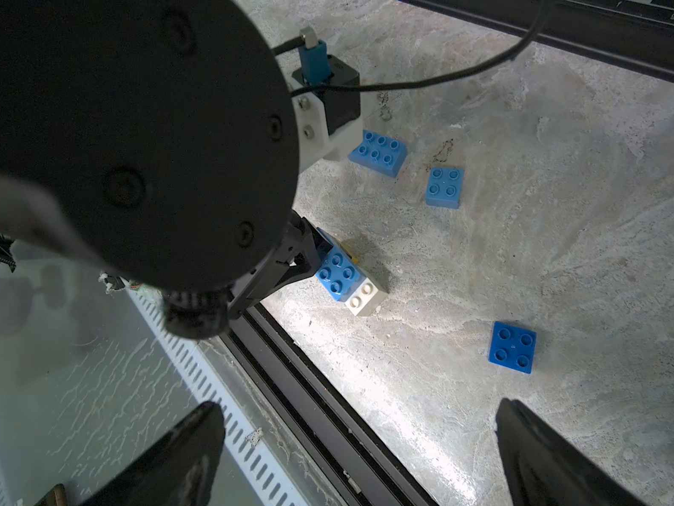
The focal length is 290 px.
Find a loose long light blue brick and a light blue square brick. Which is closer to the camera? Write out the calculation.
Loose long light blue brick: at (378, 153), depth: about 30.2 cm
Light blue square brick: at (446, 187), depth: about 27.4 cm
Comparison: 27.4 < 30.2
Closer: light blue square brick
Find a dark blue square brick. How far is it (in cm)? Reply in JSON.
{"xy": [512, 347], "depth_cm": 23.5}
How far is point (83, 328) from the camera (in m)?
0.44
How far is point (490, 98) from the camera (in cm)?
29.3
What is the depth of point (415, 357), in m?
0.28
